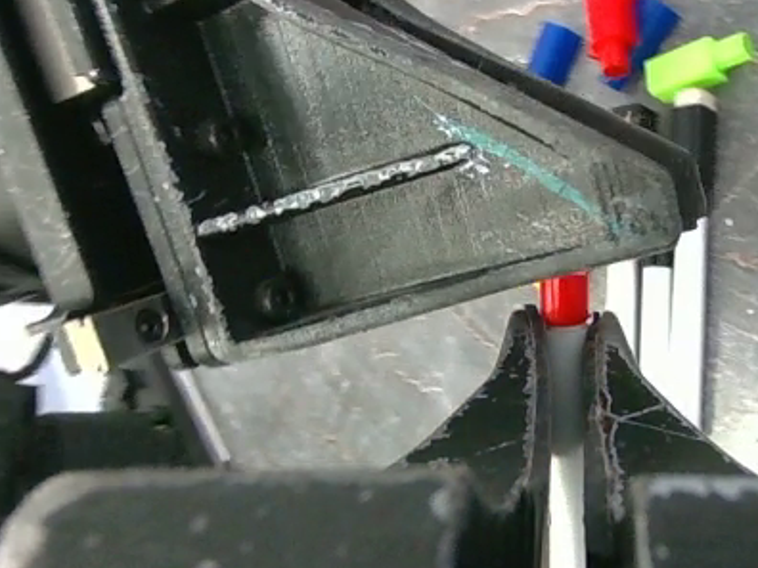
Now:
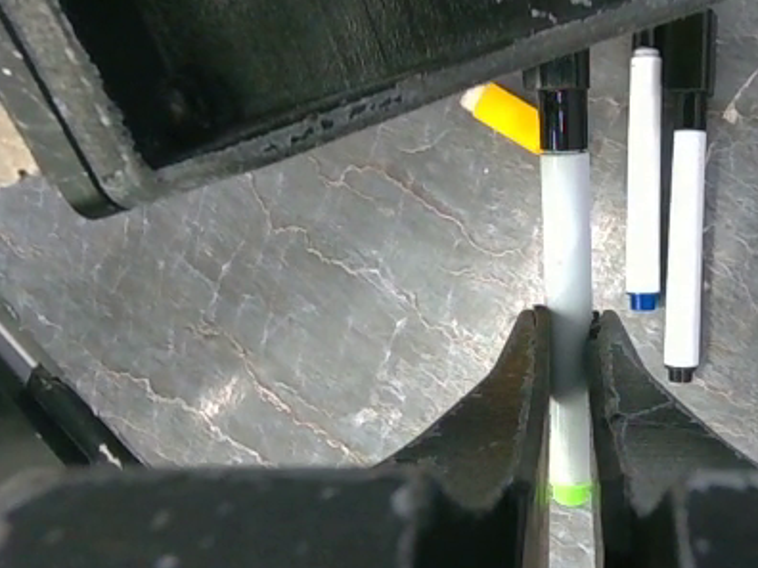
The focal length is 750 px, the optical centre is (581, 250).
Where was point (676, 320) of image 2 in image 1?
hidden
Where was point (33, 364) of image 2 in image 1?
[227, 457]
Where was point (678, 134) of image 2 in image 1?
[647, 270]
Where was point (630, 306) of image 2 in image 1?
hidden
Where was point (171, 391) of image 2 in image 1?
hidden
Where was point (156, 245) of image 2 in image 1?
[305, 367]
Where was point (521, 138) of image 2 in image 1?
hidden
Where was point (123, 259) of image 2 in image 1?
[285, 377]
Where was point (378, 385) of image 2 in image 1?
hidden
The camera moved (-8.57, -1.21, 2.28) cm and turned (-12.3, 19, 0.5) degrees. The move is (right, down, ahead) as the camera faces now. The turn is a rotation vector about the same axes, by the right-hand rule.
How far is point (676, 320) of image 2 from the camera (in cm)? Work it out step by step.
Match in image 1: hidden, so can't triangulate
Estimated depth ≈ 20.9 cm
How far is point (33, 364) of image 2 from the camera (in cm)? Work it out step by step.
Match in image 1: (227, 457)
Lens distortion: too large to triangulate
Estimated depth ≈ 30.9 cm
